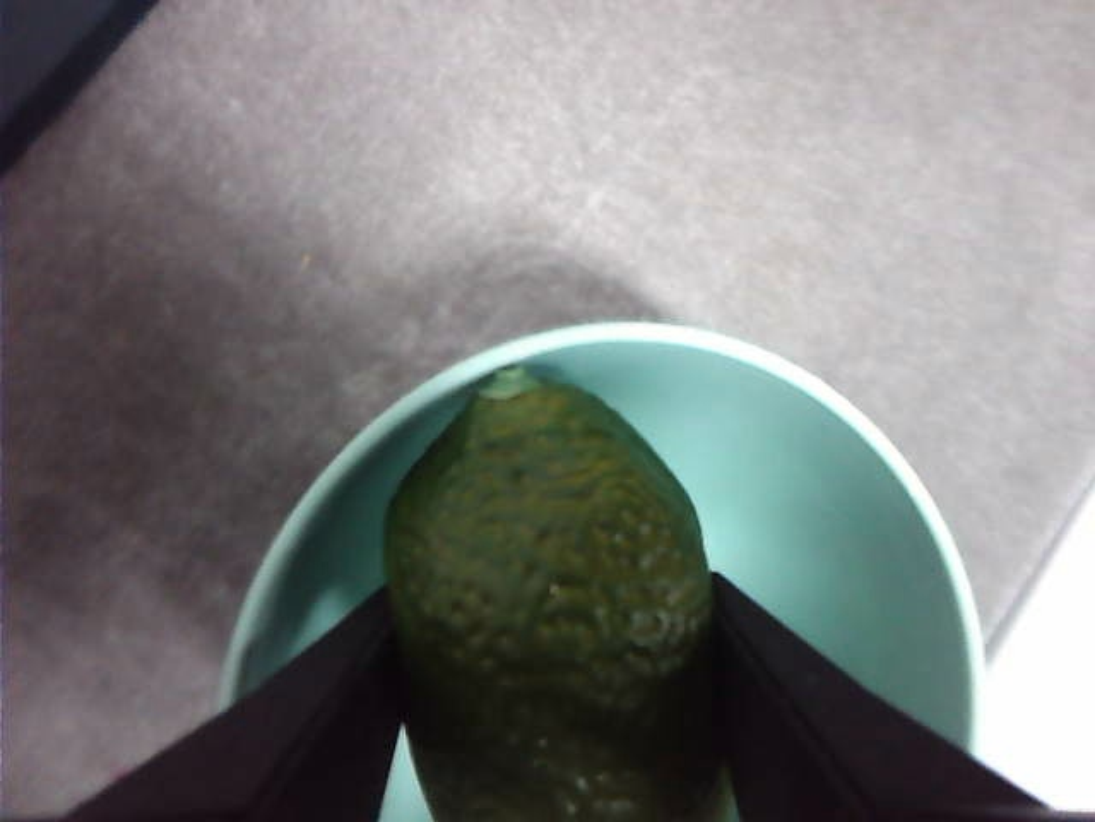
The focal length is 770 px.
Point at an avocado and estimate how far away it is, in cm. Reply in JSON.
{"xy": [544, 564], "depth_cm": 10.0}
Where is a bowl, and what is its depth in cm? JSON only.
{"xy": [818, 518], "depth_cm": 14.9}
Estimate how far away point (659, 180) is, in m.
0.184
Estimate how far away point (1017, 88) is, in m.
0.204
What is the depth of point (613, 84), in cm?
18.3
